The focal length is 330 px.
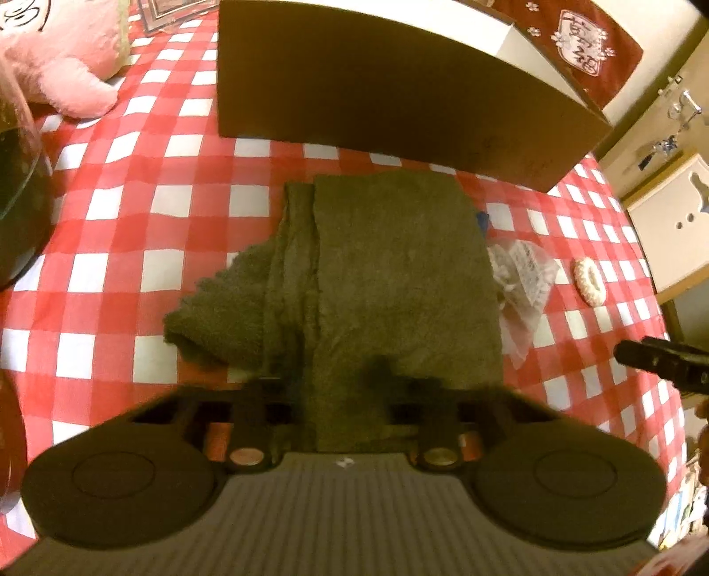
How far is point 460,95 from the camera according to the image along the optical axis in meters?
0.206

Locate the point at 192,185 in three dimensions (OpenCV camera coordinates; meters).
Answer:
(-0.107, -0.068, 0.210)

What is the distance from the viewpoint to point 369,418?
0.468 ft

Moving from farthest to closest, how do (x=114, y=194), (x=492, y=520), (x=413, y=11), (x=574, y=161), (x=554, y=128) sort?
1. (x=413, y=11)
2. (x=574, y=161)
3. (x=554, y=128)
4. (x=114, y=194)
5. (x=492, y=520)

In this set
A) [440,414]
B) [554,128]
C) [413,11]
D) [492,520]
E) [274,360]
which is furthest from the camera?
[413,11]

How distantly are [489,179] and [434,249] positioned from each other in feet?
0.514

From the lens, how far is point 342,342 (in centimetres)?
15.6

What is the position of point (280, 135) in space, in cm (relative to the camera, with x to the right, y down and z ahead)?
(-5.0, -11.6, 24.1)

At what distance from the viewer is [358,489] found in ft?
0.168

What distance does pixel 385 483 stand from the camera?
5.2 centimetres

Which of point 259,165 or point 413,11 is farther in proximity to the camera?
point 413,11

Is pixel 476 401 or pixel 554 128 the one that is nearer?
pixel 476 401

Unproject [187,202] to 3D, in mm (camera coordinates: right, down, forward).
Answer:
(-107, -54, 204)

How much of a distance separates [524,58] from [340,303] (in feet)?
1.364

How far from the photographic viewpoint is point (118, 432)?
59 mm

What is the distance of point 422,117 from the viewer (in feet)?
0.749

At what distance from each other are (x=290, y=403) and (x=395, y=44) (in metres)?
0.208

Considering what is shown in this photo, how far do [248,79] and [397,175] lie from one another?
0.407ft

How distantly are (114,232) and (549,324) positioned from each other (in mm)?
337

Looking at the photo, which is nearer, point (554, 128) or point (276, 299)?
point (276, 299)

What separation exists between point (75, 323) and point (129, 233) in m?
0.070

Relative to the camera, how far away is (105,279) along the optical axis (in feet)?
0.550

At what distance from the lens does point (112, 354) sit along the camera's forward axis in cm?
15.1
